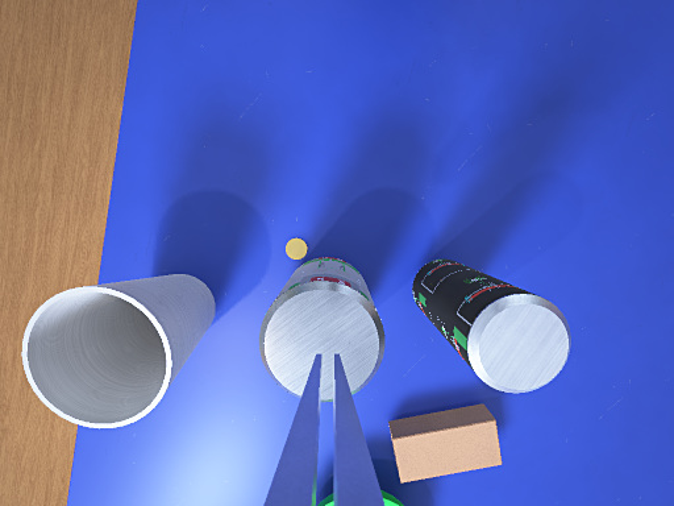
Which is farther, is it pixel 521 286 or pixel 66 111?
pixel 66 111

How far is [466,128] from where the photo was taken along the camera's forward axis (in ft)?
0.932

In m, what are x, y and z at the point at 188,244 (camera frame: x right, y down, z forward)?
(-0.130, -0.008, 0.295)

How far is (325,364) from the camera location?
0.635ft

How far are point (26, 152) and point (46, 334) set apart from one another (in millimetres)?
991

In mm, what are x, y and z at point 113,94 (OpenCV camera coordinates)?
(-579, -412, 870)

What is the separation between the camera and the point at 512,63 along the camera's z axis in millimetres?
278

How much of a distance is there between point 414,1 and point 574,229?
9.28 inches

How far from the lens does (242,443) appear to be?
0.319 meters

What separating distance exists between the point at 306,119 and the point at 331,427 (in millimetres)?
280

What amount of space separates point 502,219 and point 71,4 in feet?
3.765

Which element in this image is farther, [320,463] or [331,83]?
[320,463]

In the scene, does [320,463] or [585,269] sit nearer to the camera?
[585,269]

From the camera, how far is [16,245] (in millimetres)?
917

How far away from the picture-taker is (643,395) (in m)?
0.314

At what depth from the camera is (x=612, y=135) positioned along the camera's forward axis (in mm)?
285

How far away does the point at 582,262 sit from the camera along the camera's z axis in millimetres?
298
